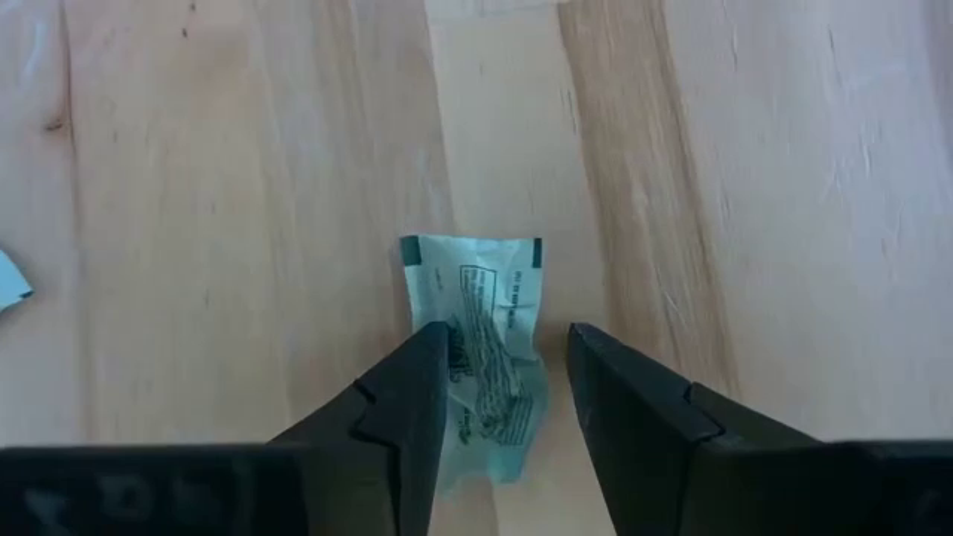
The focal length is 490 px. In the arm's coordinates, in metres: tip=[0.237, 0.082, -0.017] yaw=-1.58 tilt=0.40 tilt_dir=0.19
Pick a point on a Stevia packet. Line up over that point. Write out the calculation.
Stevia packet: pixel (484, 350)
Spot straight below the gripper: (520, 347)
Error right in the image ~ -0.008 m
Error up in the image ~ 0.001 m
Image right, in the arm's axes = (cos(yaw), sin(yaw)) = (cos(-1.58), sin(-1.58)) = (-0.009, -1.000)
Image up, in the arm's axes = (-sin(yaw), cos(yaw)) = (1.000, -0.009)
Move = error right * image right + error up * image up = -0.008 * (-0.009, -1.000) + 0.001 * (1.000, -0.009) = (0.001, 0.008) m
Goal = tip + move = (0.237, 0.082) + (0.001, 0.008) = (0.238, 0.090) m
Distance to move = sqrt(0.001**2 + 0.008**2) = 0.008 m
Lined up already (within 0.02 m)? 0.008 < 0.02, so yes
